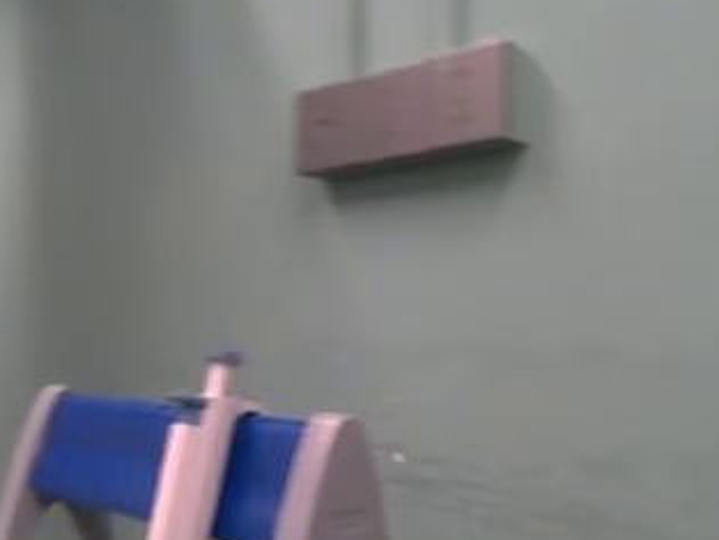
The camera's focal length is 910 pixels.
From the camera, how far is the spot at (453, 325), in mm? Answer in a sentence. The z-distance from the camera to the spot at (453, 325) is 847 millimeters.
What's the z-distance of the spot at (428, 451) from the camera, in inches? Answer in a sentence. The depth of the spot at (428, 451) is 33.7 inches.
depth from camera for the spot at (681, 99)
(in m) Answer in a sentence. Seen from the camera, the spot at (681, 99) lies at a depth of 0.708 meters.
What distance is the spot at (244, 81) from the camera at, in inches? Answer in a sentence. The depth of the spot at (244, 81) is 42.5 inches.
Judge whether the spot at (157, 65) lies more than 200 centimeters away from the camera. No
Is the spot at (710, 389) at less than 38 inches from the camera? Yes
